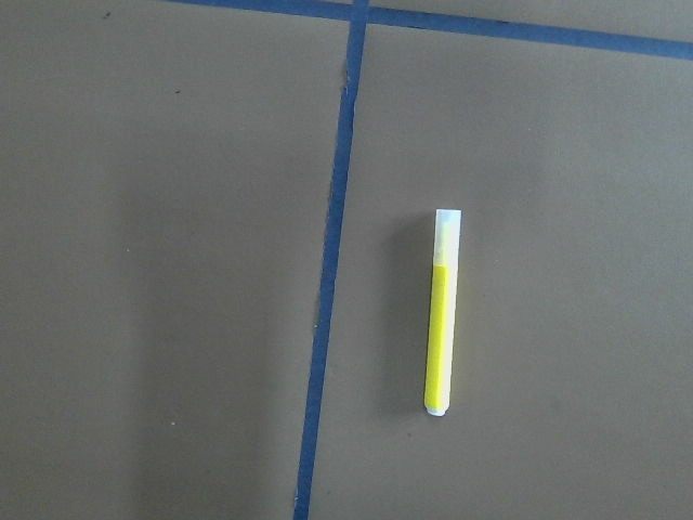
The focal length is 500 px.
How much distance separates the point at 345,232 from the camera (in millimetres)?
324

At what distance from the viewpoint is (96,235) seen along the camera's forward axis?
0.326 m

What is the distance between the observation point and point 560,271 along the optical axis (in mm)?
323

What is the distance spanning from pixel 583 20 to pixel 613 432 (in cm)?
26.6

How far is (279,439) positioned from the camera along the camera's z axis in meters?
0.336

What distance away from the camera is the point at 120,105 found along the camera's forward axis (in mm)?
319

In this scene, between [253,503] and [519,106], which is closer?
[519,106]

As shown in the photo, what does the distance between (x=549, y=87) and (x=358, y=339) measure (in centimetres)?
20.1

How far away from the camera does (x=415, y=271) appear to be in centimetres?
32.5

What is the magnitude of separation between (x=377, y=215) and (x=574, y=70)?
15.2 centimetres

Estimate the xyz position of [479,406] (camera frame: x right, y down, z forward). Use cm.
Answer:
(8.7, 9.8, 33.1)

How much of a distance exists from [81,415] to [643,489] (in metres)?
0.381

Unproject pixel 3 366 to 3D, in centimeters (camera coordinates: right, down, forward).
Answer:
(-23.1, 7.3, 33.5)

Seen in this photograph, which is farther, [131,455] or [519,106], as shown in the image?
[131,455]

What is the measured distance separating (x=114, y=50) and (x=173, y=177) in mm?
87

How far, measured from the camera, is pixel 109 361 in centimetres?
33.3

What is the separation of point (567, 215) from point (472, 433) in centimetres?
15.6

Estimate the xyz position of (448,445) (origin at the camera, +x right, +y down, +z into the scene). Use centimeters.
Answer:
(6.7, 12.5, 33.4)

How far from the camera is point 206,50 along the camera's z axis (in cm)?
31.6

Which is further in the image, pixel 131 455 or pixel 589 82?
pixel 131 455

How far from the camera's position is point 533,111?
0.315m
